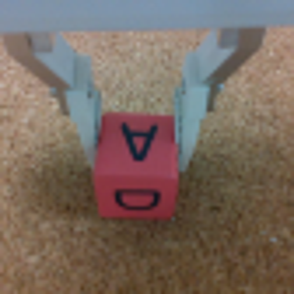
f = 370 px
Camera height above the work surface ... 159 mm.
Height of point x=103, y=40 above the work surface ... 0 mm.
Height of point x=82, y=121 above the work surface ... 42 mm.
